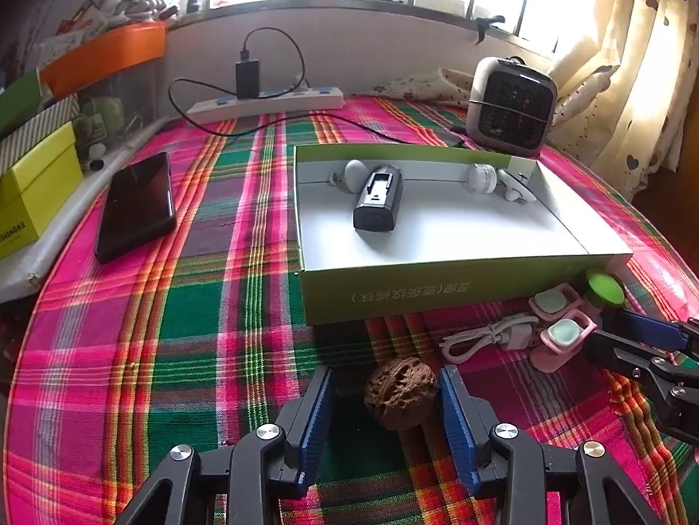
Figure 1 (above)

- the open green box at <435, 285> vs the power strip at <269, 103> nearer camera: the open green box
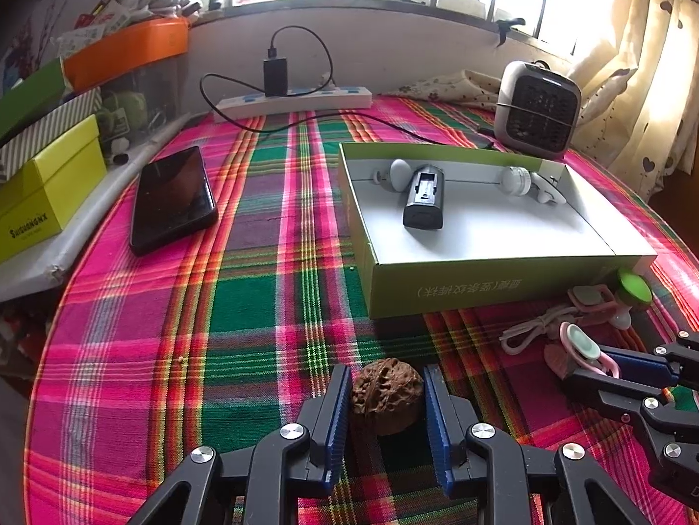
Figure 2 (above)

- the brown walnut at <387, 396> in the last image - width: 1.1 in
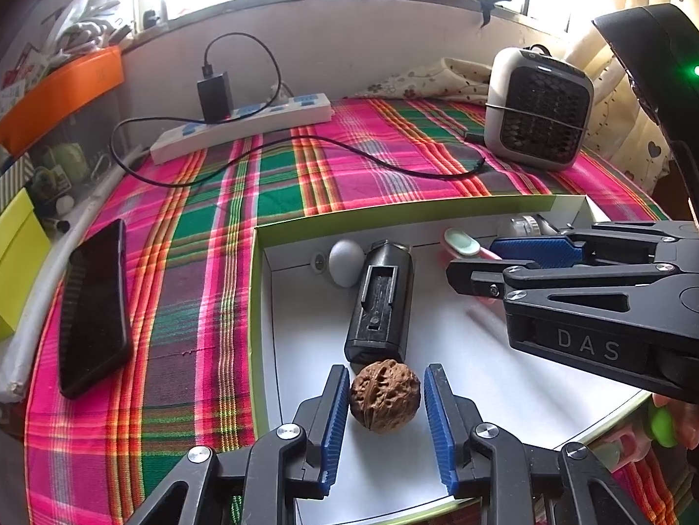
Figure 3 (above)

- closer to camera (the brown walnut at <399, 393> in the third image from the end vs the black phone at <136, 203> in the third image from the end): the brown walnut
